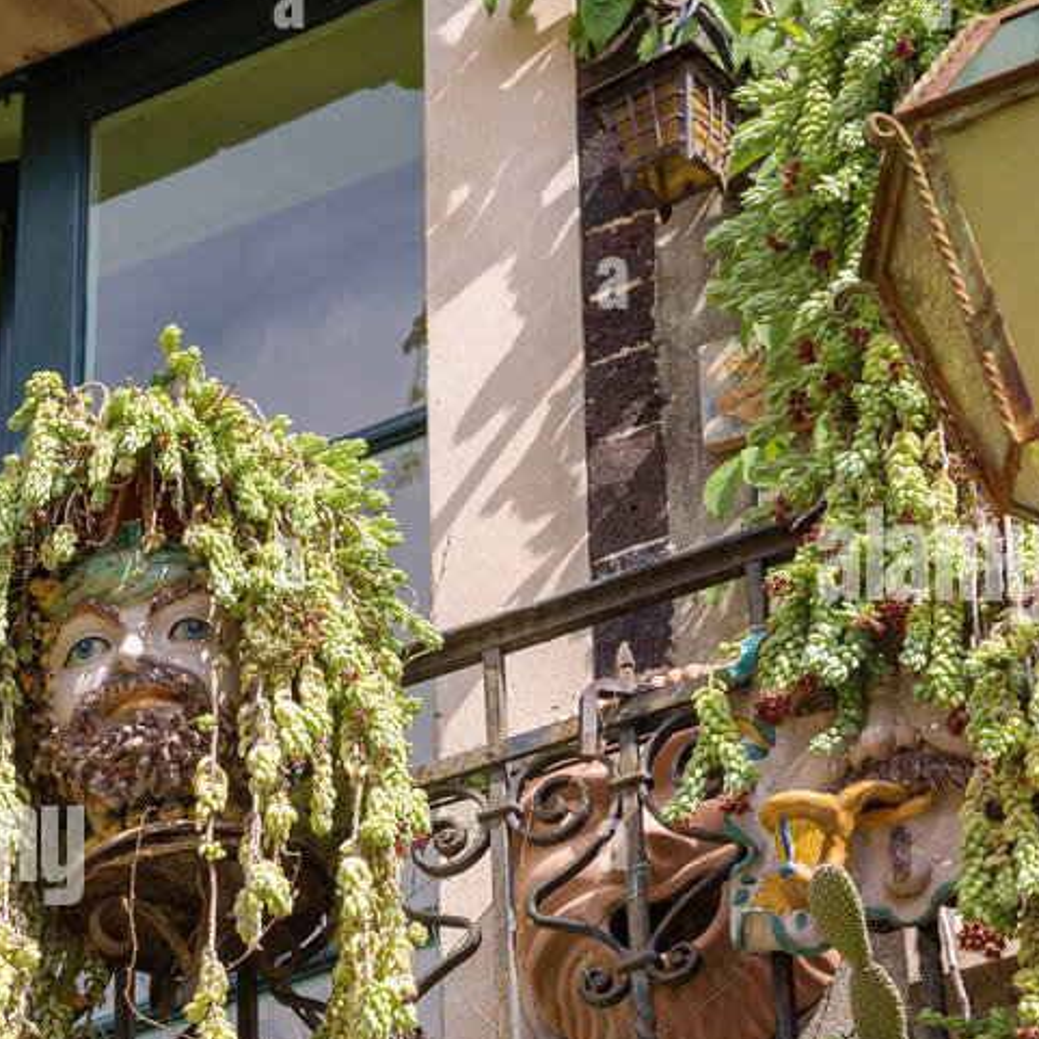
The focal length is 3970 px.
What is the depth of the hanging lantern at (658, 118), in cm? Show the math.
Opposite edges: (654, 56), (719, 188)
Actual size ≈ 24.8 cm
Size in pixels = √((719 - 654)² + (188 - 56)²) = 147 px
Depth = focal length · actual size / size in pixels = 3970 · 24.8 / 147 = 669.8 cm
